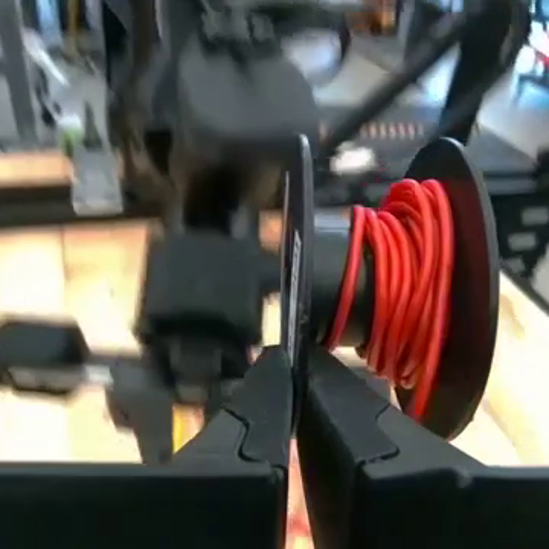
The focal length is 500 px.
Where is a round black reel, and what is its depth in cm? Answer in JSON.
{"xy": [443, 162], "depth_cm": 11.7}
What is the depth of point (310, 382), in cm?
8.3
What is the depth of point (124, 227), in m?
0.535
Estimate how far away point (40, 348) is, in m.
0.220
